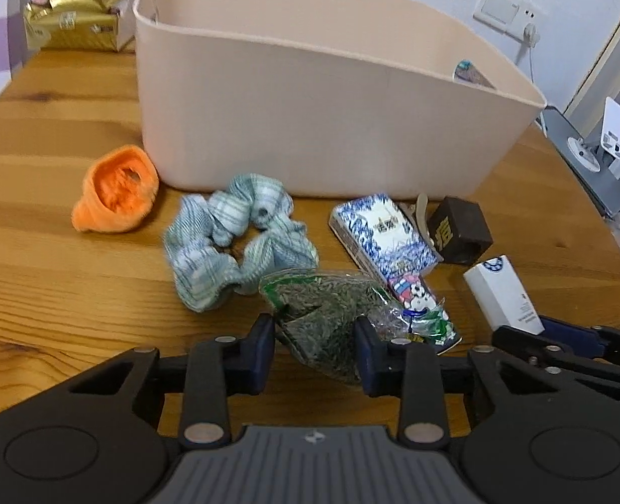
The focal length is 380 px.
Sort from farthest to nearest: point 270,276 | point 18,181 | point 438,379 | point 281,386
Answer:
point 18,181 → point 281,386 → point 270,276 → point 438,379

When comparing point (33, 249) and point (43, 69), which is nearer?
point (33, 249)

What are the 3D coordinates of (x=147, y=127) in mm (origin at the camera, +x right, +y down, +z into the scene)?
(-96, -72, 197)

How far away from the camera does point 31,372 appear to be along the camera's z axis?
146 mm

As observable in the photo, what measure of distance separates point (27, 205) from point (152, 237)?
0.325 ft

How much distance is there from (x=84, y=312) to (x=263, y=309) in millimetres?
101

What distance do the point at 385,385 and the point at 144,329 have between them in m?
0.136

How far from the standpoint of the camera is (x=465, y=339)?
22.9cm

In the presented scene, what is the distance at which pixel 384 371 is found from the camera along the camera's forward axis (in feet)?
0.322

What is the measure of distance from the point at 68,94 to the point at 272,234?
0.852 ft

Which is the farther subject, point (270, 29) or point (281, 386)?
point (270, 29)

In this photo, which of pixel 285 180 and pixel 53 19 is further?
pixel 53 19

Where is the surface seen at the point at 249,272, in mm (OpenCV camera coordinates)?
(-29, 10, 182)

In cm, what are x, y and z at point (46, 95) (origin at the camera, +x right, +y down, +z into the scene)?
(-25.0, -14.4, 26.7)

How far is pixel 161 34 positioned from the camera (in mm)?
142

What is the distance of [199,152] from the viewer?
0.673 ft

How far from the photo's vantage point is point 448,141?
0.752 ft

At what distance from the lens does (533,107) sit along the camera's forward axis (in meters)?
0.215

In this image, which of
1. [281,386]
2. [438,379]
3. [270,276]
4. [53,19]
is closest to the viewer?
[438,379]

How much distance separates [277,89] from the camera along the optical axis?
174 millimetres

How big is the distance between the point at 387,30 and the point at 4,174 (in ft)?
1.257

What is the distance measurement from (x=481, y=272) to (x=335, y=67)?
0.147m

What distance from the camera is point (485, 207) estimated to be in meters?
0.324
